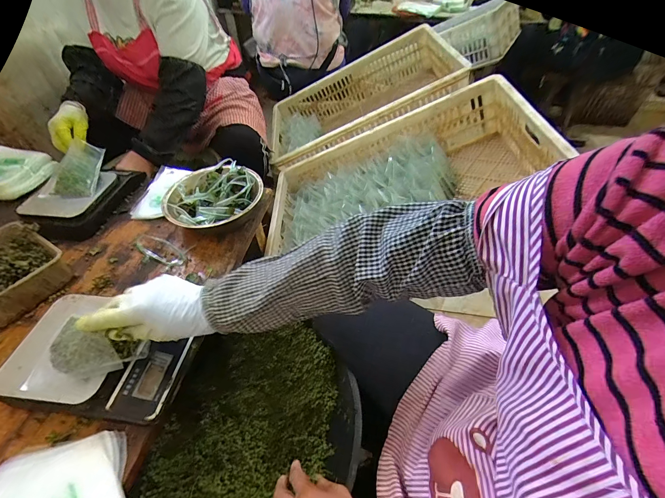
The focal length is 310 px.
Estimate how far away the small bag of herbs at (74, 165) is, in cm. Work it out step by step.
Edges: (81, 139), (65, 198)
True size ≈ 12.6 cm
Size in pixels = √((81 - 65)² + (198 - 139)²) = 61 px
Distance = focal length · true size / size in pixels = 310 · 12.6 / 61 = 64.0 cm
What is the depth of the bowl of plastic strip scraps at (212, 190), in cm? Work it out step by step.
Edges: (164, 217), (261, 179)
True size ≈ 20.9 cm
Size in pixels = √((261 - 164)² + (217 - 179)²) = 104 px
Distance = focal length · true size / size in pixels = 310 · 20.9 / 104 = 62.3 cm
